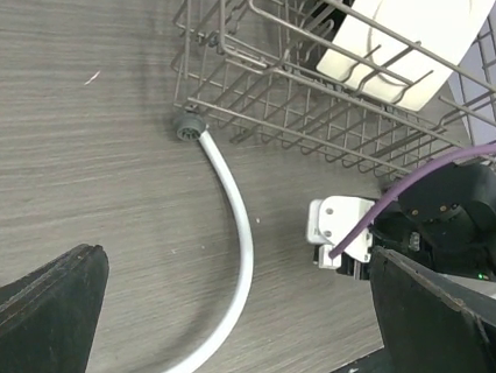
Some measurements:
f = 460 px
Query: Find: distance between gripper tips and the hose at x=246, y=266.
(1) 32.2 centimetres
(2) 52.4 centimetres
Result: (1)
